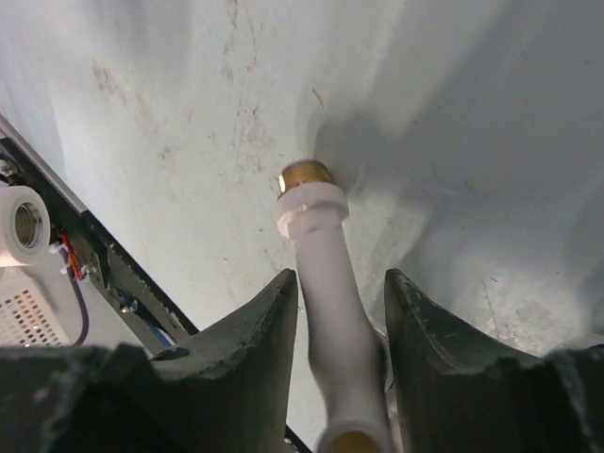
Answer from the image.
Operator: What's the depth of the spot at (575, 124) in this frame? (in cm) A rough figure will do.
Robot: 10 centimeters
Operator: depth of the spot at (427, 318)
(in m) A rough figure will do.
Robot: 0.09 meters
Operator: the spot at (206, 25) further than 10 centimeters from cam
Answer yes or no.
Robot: yes
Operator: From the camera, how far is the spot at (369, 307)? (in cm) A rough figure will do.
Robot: 18 centimeters
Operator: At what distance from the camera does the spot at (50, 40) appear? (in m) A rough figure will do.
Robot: 0.29 meters
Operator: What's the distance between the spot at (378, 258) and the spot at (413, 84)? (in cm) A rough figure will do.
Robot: 7 centimeters
